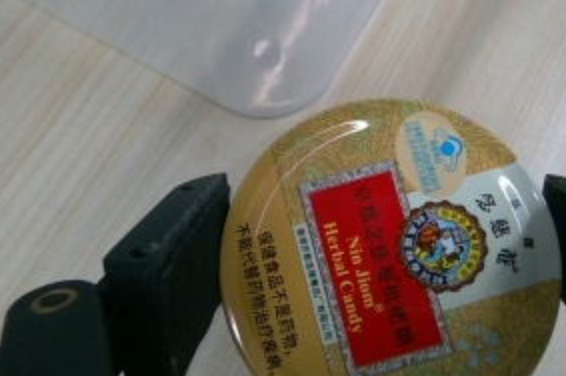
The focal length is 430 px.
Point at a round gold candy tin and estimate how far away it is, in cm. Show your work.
Position in the image: (391, 259)
Opposite edges: (223, 256), (559, 256)
Apparent span = 559 − 223 = 336 px
Real span ≈ 6.4 cm
Distance = focal length × real span / apparent span = 430 × 6.4 / 336 = 8.2 cm
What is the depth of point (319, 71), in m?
0.17
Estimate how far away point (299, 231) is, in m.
0.08
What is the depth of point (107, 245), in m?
0.16
